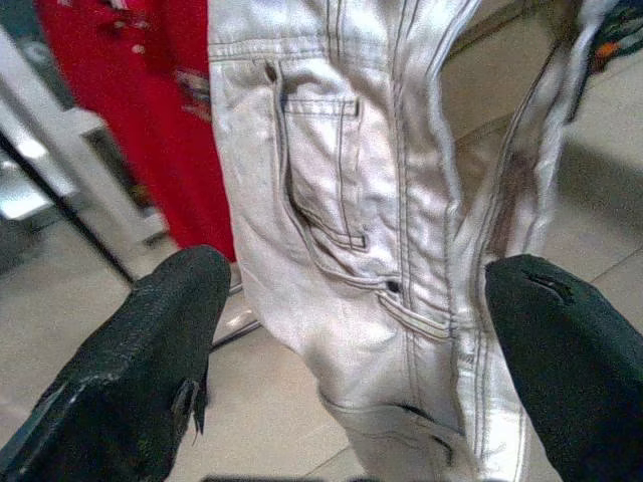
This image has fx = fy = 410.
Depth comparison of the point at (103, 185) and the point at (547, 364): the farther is the point at (103, 185).
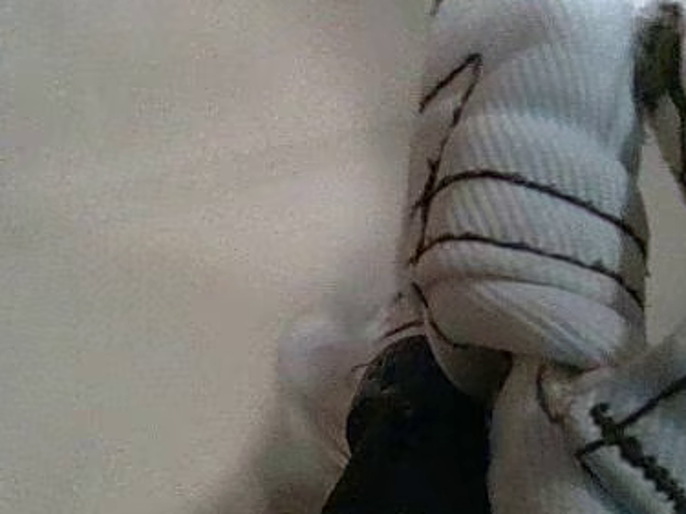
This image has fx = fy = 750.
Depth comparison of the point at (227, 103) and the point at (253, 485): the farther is the point at (227, 103).
